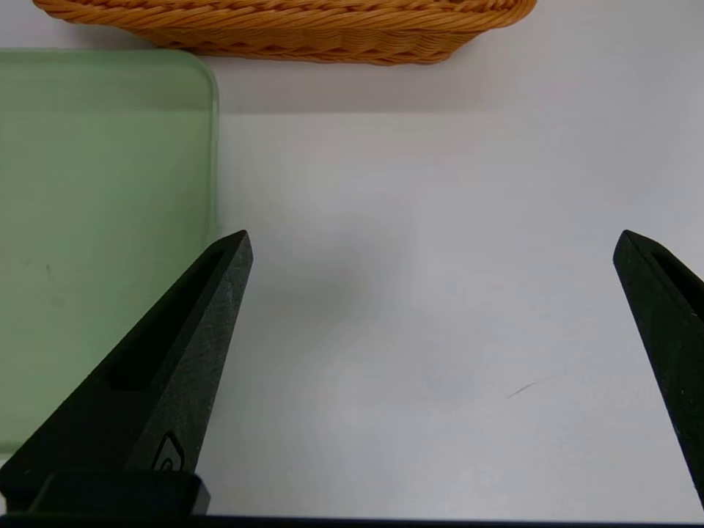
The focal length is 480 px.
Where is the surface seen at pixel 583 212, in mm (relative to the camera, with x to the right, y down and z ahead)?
(172, -39, 341)

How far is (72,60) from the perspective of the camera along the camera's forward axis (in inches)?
14.30

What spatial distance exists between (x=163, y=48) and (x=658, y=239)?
0.393 metres

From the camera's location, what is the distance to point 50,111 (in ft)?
1.165

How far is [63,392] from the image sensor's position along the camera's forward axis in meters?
0.310

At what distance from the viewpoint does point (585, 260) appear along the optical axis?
33.2 cm

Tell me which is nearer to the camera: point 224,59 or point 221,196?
point 221,196

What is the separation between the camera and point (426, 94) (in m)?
0.363

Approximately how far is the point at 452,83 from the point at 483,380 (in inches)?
8.84

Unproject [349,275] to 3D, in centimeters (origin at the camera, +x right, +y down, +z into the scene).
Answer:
(-0.1, 0.8, 32.9)

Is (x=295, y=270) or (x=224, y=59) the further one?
(x=224, y=59)

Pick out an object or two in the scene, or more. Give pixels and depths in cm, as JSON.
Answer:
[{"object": "green tray", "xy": [50, 241], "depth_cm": 33.3}]

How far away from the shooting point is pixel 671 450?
0.300 meters

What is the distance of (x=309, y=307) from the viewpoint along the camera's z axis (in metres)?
0.323

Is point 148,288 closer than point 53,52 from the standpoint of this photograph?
Yes

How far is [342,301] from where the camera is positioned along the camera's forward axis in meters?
0.325

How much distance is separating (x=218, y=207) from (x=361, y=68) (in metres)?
0.153

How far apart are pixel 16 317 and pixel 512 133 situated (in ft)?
1.195
